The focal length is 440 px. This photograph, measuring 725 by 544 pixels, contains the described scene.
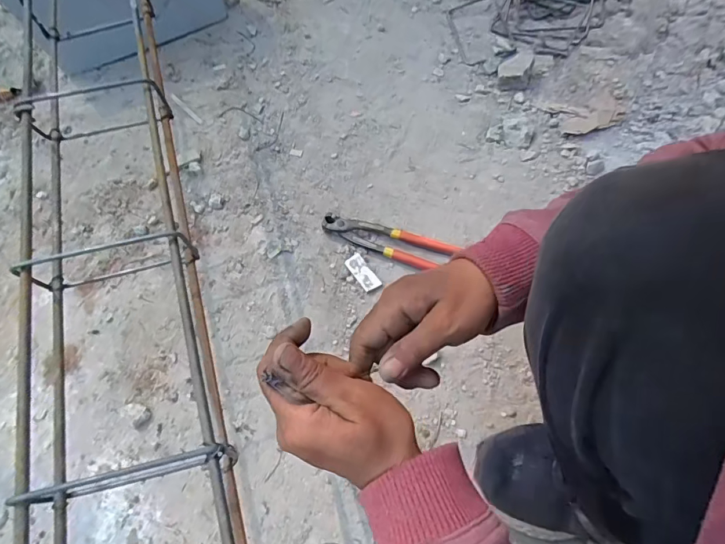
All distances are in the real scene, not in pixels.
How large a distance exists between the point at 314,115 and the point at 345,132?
0.07 meters

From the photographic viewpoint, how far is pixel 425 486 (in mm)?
248

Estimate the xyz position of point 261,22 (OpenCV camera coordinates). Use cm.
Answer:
(-20.1, -49.6, 88.1)

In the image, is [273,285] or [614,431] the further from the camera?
[273,285]

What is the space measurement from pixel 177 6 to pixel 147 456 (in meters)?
0.79

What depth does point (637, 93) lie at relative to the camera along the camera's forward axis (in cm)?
71.7

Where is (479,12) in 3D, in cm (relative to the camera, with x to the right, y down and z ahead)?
(22.4, -49.5, 84.6)

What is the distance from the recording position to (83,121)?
82.6 cm

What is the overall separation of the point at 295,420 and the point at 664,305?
0.597 ft

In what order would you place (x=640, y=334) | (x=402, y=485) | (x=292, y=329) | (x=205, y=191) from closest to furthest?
1. (x=640, y=334)
2. (x=402, y=485)
3. (x=292, y=329)
4. (x=205, y=191)

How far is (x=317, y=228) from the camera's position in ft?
2.15

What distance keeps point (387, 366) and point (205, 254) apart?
1.476 feet

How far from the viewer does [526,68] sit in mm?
738

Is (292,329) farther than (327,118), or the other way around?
(327,118)

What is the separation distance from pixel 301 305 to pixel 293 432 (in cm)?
36.2

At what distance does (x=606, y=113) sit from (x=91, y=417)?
0.87 meters

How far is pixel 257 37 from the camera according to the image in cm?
86.6

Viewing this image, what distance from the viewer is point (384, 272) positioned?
62.2 cm

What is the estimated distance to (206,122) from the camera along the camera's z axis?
2.608 ft

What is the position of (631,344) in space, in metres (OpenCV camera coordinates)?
(0.103, 0.028, 0.170)

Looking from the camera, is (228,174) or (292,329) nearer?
(292,329)

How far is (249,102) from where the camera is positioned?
31.30 inches

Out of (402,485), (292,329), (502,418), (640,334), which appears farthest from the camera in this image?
(502,418)
